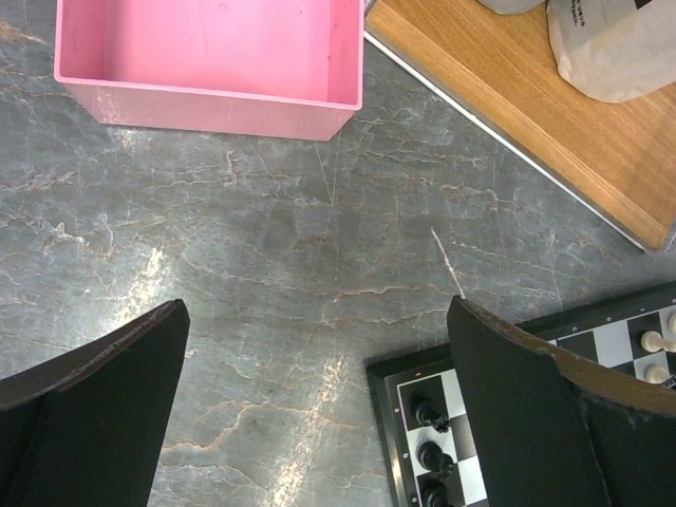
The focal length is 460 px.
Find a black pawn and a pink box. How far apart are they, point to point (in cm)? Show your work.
Black pawn: pixel (429, 416), depth ≈ 30.1 cm
Pink box: pixel (218, 66), depth ≈ 29.7 cm
Offset across the image ≈ 26.9 cm
Depth offset = 30.1 - 29.7 = 0.4 cm
Distance = √(offset across the image² + depth offset²) = √(26.9² + 0.4²) = 26.9 cm
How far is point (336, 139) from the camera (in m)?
0.316
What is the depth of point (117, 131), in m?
0.284
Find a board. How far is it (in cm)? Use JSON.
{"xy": [597, 330], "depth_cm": 34.2}
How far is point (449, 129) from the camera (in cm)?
33.5
